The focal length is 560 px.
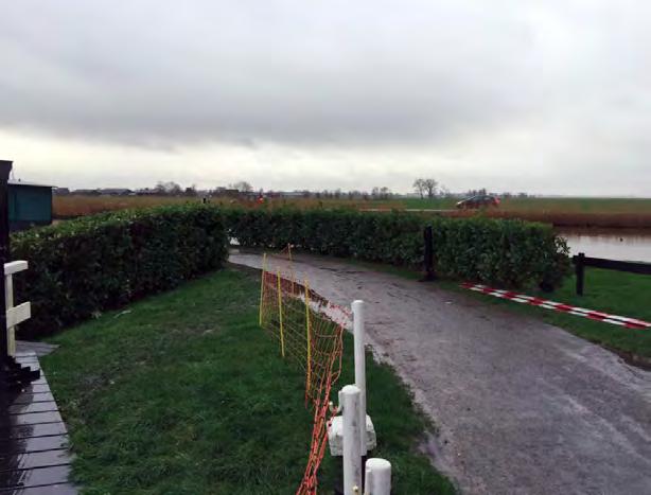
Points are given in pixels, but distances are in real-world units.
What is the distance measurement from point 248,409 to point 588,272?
39.9 ft

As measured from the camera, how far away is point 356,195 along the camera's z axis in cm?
6006

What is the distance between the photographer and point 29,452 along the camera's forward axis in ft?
13.8

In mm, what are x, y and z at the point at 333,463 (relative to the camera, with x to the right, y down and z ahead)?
(59, 1609, 4152)

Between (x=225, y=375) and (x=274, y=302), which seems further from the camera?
(x=274, y=302)

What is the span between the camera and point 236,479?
13.1 ft

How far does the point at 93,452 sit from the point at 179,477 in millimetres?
855

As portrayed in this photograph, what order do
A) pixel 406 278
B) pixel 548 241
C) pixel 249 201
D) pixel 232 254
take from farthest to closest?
pixel 249 201, pixel 232 254, pixel 406 278, pixel 548 241

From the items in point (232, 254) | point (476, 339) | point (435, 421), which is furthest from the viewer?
point (232, 254)

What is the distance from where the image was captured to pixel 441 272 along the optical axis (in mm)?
12906

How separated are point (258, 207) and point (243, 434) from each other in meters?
17.4

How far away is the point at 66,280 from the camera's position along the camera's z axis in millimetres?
9461

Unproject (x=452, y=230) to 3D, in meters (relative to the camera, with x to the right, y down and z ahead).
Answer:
(2.77, -0.37, 12.18)

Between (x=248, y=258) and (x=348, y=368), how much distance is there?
38.1ft

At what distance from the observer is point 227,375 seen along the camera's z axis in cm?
585

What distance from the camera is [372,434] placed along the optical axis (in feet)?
13.9

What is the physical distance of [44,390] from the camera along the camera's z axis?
17.9 ft

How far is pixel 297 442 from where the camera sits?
175 inches

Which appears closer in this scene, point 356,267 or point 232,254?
point 356,267

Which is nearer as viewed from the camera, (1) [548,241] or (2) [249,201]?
(1) [548,241]

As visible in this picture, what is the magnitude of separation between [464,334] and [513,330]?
81 cm

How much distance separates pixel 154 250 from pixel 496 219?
7.14 m

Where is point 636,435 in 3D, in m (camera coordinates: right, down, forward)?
(2.70, 1.63, 4.84)
